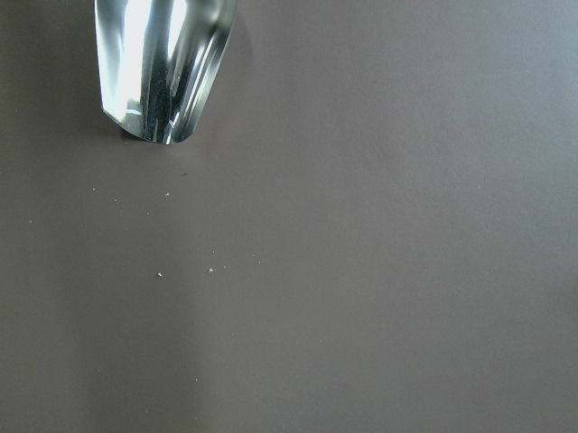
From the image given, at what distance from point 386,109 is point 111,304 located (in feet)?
0.863

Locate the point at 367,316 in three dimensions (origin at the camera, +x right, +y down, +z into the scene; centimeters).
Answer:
(6.1, 8.0, 33.1)

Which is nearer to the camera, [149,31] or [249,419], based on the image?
[149,31]

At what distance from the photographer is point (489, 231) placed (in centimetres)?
33.2

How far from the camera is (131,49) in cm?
29.4

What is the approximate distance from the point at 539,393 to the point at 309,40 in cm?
33.8

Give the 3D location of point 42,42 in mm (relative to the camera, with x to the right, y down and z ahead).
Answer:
(-189, -132, 317)

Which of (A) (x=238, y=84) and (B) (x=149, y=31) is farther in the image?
(A) (x=238, y=84)

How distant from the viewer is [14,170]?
1.047ft

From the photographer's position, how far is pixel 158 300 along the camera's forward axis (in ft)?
1.067

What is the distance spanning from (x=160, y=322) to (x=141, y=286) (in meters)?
0.032

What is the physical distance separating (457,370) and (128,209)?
0.289 meters

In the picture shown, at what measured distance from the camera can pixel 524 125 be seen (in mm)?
331

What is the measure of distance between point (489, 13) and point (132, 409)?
1.375 feet

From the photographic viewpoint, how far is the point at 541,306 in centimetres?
33.5

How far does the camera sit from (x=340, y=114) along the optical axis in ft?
1.070

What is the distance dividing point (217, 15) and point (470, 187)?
230 millimetres

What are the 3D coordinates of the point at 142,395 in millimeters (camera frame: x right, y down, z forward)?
(-116, 142, 327)

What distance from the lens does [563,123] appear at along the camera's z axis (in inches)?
13.07

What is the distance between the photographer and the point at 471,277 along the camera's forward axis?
0.333 m
